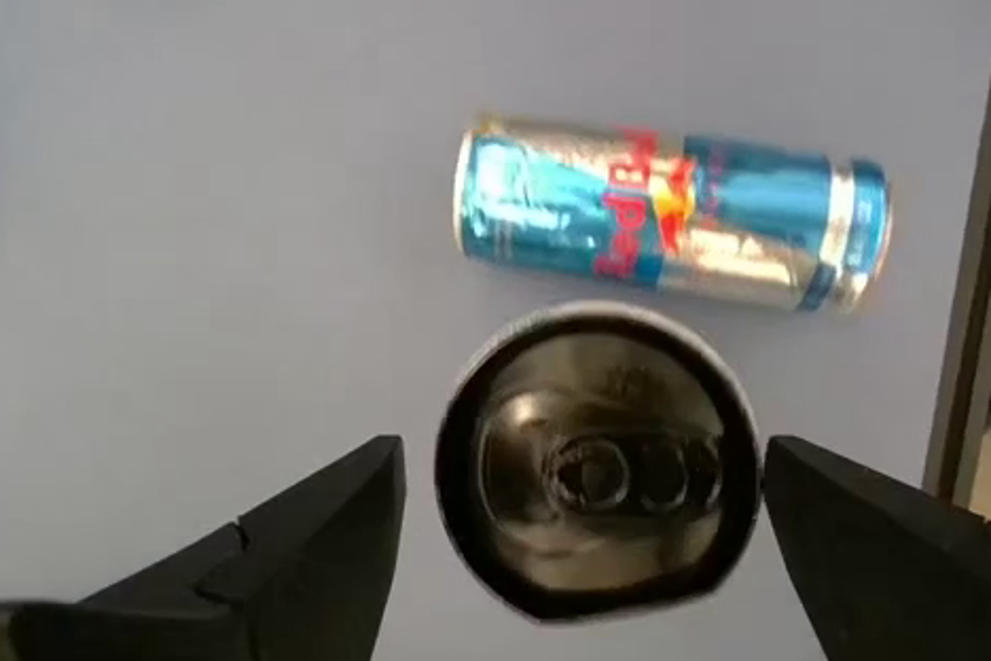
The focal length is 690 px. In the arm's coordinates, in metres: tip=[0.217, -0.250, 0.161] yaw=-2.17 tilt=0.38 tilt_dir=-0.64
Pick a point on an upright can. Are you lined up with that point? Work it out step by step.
Upright can: pixel (593, 465)
Going straight down, the gripper lands at: (580, 461)
Error right in the picture ≈ 0.002 m
Error up in the picture ≈ -0.001 m
Picture right, in the arm's axes = (cos(yaw), sin(yaw)) = (cos(-2.17), sin(-2.17)) = (-0.564, -0.826)
Picture up, in the arm's axes = (-sin(yaw), cos(yaw)) = (0.826, -0.564)
Move = error right * picture right + error up * picture up = 0.002 * (-0.564, -0.826) + (-0.001) * (0.826, -0.564) = (-0.002, -0.001) m
Target = tip + move = (0.217, -0.250) + (-0.002, -0.001) = (0.215, -0.251) m
Length of the move = sqrt((-0.002)^2 + (-0.001)^2) = 0.002 m
Lined up (within 0.02 m)? 0.002 < 0.02, so yes
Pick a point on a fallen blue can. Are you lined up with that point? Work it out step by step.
Fallen blue can: pixel (672, 212)
Going straight down, the gripper lands at: (580, 461)
Error right in the picture ≈ 0.039 m
Error up in the picture ≈ 0.065 m
Picture right, in the arm's axes = (cos(yaw), sin(yaw)) = (cos(-2.17), sin(-2.17)) = (-0.564, -0.826)
Picture up, in the arm's axes = (-sin(yaw), cos(yaw)) = (0.826, -0.564)
Move = error right * picture right + error up * picture up = 0.039 * (-0.564, -0.826) + 0.065 * (0.826, -0.564) = (0.032, -0.069) m
Target = tip + move = (0.217, -0.250) + (0.032, -0.069) = (0.249, -0.319) m
Length of the move = sqrt(0.032^2 + (-0.069)^2) = 0.076 m
Lined up (within 0.02 m)? 0.076 >= 0.02, so no
